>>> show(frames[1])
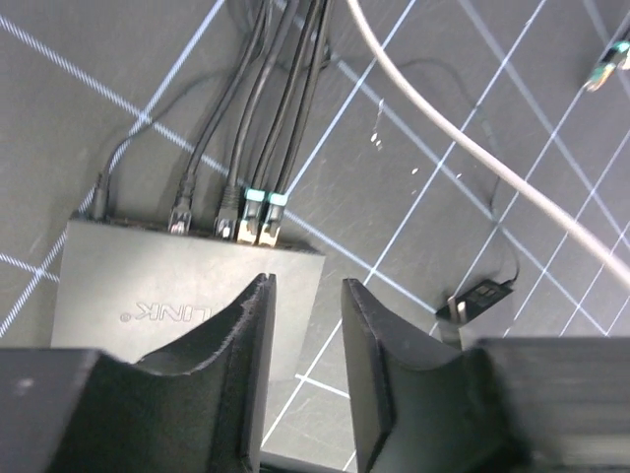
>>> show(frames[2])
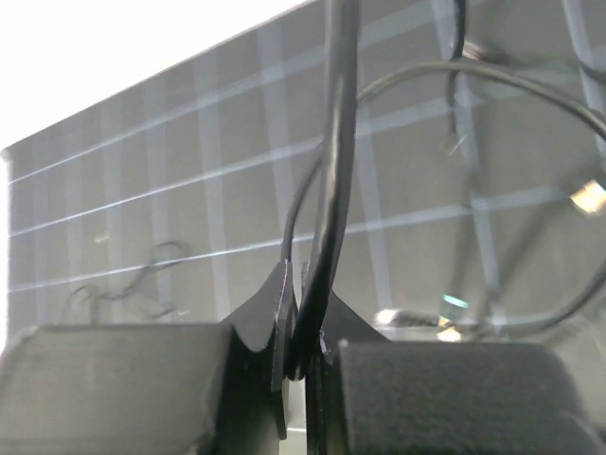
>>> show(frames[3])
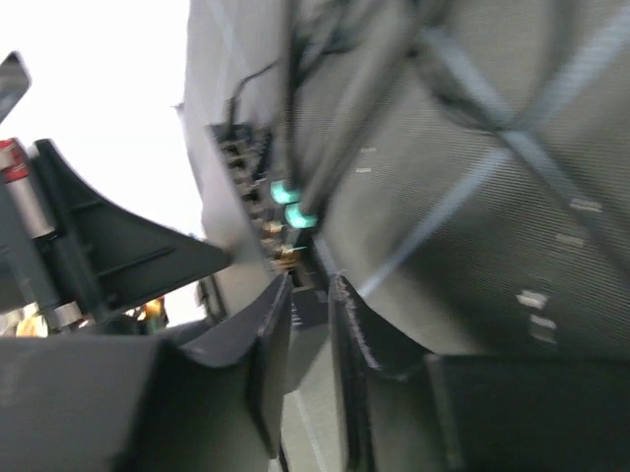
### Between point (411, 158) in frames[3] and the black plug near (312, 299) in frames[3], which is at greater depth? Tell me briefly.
The black plug near (312, 299) in frames[3].

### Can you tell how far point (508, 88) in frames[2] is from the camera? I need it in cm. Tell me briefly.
Around 35.0 centimetres.

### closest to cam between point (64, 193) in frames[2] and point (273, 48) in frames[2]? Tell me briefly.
Closer: point (273, 48) in frames[2]

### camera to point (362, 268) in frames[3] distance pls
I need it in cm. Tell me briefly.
Close to 16.6 centimetres.

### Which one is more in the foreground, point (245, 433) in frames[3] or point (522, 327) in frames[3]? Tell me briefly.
Point (245, 433) in frames[3], it seems.

